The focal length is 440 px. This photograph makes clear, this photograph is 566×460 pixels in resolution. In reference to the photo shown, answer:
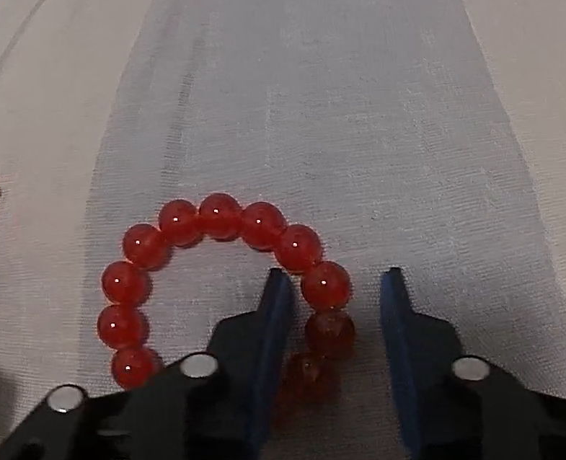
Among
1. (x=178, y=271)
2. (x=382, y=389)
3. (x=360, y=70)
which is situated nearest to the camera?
(x=382, y=389)

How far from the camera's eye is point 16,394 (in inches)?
4.83

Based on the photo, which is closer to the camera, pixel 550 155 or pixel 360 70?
pixel 550 155

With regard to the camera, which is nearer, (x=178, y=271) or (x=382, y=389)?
(x=382, y=389)

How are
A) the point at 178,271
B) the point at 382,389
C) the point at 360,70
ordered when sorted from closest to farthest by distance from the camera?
the point at 382,389 < the point at 178,271 < the point at 360,70

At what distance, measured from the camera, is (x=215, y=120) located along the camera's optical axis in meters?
0.15

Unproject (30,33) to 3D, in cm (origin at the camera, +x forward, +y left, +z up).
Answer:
(20.3, 14.6, 10.3)

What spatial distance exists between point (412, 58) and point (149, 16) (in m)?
0.12

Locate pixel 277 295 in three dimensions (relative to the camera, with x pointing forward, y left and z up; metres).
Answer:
(0.108, 0.001, -0.016)

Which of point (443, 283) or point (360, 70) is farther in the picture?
point (360, 70)

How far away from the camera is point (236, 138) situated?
5.86 inches

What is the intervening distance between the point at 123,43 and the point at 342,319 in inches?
6.09

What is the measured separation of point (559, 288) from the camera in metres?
0.11

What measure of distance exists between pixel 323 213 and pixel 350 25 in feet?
0.28

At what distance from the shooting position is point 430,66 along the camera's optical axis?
0.15 meters

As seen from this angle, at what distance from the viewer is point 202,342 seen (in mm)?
123

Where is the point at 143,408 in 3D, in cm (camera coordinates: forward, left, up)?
(6.5, 2.3, -2.9)

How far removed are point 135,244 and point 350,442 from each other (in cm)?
8.3

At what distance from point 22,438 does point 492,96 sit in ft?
0.54

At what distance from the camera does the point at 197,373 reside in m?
0.07

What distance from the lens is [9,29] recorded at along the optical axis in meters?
0.21

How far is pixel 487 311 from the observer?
11.4 centimetres

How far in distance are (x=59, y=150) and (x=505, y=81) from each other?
0.572 feet
